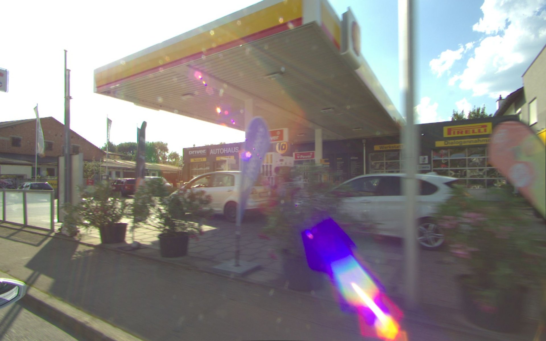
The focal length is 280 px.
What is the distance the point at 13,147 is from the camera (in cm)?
3613

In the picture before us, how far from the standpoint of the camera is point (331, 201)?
10.1 feet

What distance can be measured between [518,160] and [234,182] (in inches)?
268

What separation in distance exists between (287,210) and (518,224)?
228 cm

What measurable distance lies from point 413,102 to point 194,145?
108 feet

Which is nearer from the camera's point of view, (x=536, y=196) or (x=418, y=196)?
(x=418, y=196)

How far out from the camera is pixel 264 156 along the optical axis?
470 cm

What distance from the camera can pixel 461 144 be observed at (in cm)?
1823

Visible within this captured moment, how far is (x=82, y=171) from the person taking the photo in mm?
6523

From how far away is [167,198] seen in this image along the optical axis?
14.4ft

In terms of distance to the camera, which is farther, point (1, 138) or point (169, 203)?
point (1, 138)

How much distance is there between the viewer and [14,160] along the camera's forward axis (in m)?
29.4

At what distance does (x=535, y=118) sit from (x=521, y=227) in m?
15.9

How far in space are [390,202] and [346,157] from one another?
54.1 feet

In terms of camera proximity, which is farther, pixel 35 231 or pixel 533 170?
pixel 35 231

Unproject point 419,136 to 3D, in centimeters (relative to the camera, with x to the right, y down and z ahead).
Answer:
(139, -36, 266)

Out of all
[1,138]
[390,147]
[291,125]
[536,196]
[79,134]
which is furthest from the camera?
[79,134]

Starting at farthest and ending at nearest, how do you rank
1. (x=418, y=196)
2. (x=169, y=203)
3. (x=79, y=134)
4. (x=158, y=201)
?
(x=79, y=134), (x=158, y=201), (x=169, y=203), (x=418, y=196)

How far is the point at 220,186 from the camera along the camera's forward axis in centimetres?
935

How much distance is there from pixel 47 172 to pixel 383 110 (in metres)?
38.2

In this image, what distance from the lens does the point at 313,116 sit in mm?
15085

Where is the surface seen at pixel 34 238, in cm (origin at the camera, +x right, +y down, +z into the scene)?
(-544, 138, 636)

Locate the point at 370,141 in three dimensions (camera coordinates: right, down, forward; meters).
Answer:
(7.43, -2.52, 21.27)
